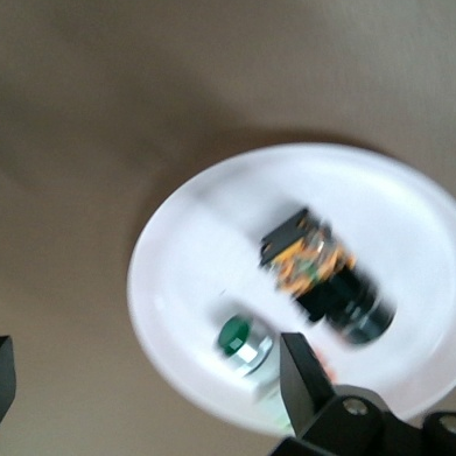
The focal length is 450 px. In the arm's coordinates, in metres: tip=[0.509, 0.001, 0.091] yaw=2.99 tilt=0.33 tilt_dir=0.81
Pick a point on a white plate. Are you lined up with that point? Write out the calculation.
White plate: at (186, 246)
Spot straight below the gripper: (186, 228)
Offset right in the picture ≈ -0.001 m
Offset up in the picture ≈ -0.012 m
Picture right, in the arm's axes = (cos(yaw), sin(yaw)) = (cos(2.99), sin(2.99)) = (-0.989, 0.151)
Picture up, in the arm's axes = (-sin(yaw), cos(yaw)) = (-0.151, -0.989)
Move = offset right × picture right + offset up × picture up = -0.001 × (-0.989, 0.151) + (-0.012) × (-0.151, -0.989) = (0.003, 0.012) m
Goal = tip + move = (0.509, 0.001) + (0.003, 0.012) = (0.512, 0.013) m
Length of the move = √(0.003² + 0.012²) = 0.012 m
Lined up (within 0.02 m)? 0.012 < 0.02, so yes
